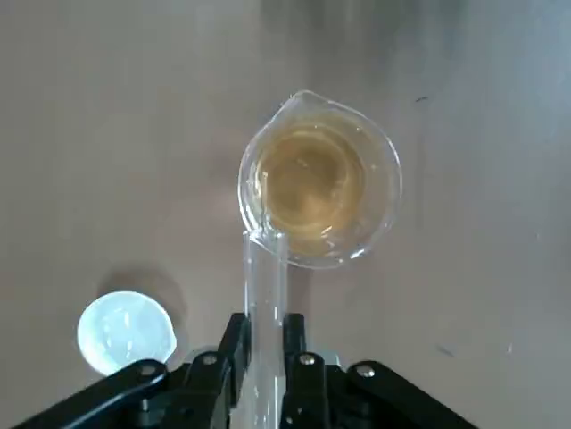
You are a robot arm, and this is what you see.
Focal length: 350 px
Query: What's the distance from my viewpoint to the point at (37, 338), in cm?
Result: 26.3 centimeters
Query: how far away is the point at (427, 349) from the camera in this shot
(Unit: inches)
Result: 11.4 inches
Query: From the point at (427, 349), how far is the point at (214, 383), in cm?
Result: 24.5 centimeters
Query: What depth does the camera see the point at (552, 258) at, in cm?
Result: 28.3 centimeters
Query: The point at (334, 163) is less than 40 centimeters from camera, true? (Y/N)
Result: Y
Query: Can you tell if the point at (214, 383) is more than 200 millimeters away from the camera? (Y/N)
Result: N
